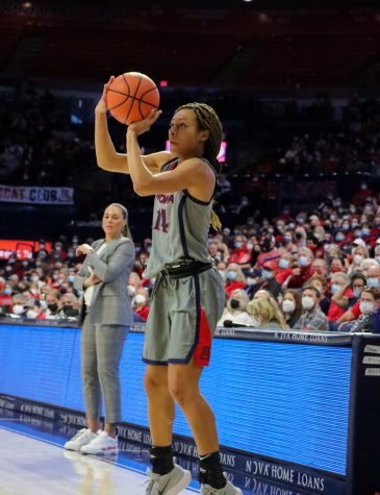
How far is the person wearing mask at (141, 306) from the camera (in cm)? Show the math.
Edges: (141, 287), (142, 321)
Real size ≈ 41.7 cm
Size in the image = √((142 − 141)² + (321 − 287)²) = 34 px
Focal length ≈ 860 px
Distance = focal length × real size ÷ size in the image = 860 × 41.7 ÷ 34 = 1054.8 cm
